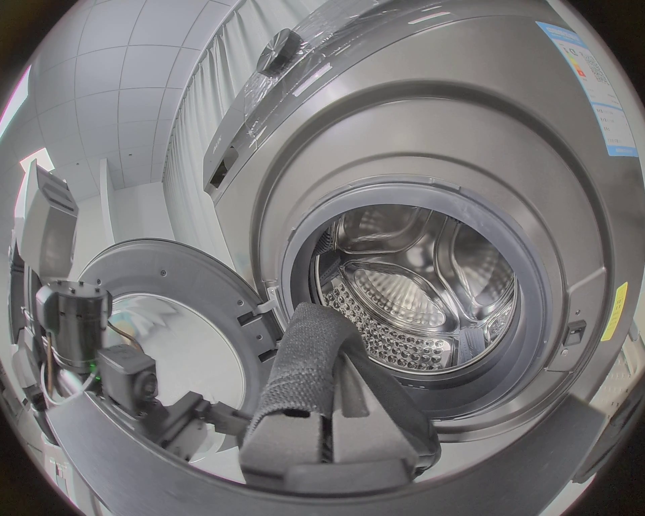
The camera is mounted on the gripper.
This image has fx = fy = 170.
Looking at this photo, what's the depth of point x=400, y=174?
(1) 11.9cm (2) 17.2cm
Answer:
(1) 11.9cm
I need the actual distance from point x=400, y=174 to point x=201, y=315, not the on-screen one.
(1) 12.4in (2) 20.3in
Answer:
(1) 12.4in
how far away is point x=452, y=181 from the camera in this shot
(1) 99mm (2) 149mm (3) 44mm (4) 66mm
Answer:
(1) 99mm
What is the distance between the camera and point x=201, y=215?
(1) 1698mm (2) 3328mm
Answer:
(1) 1698mm
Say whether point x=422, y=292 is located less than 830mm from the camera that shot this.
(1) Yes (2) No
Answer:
(1) Yes
